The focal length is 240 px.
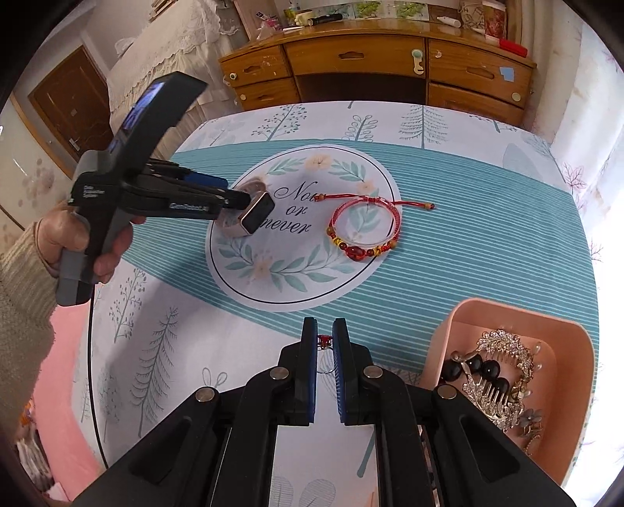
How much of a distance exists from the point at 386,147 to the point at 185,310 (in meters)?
0.28

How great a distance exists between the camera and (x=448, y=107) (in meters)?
0.58

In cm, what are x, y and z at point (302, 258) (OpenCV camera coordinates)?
(-1.7, -0.8, 20.4)

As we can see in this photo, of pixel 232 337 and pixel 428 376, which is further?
pixel 232 337

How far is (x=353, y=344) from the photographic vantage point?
10.1cm

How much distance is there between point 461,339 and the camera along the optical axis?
0.14 m

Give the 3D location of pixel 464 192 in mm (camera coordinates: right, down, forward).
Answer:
(141, -75, 198)

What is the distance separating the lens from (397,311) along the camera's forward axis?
0.548 feet

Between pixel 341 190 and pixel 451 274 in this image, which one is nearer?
pixel 451 274

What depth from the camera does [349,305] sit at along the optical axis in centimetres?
17.7

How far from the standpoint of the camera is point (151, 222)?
0.29 metres

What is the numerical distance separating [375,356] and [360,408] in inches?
3.75

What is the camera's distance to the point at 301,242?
211 mm

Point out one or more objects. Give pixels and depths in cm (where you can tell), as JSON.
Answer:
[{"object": "pink tray", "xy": [577, 390]}, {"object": "red beaded bracelet", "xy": [365, 230]}, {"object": "small red-stoned ring", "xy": [324, 341]}, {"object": "round printed mat", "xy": [273, 281], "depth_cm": 20.0}]

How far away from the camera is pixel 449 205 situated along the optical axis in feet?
0.64

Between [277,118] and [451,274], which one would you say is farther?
[277,118]

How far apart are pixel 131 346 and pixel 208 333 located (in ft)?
0.43

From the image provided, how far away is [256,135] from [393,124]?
0.670ft
